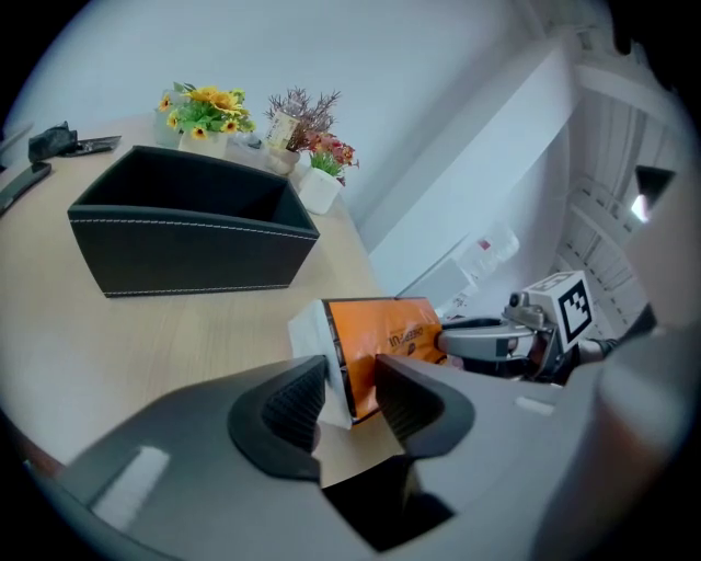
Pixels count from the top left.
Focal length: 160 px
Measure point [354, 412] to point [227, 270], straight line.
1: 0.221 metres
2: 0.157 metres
2: 0.157 metres
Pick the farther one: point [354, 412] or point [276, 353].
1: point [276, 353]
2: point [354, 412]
1: point [276, 353]
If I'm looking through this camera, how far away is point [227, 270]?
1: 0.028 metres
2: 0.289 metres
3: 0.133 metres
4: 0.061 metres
3: 0.133 metres
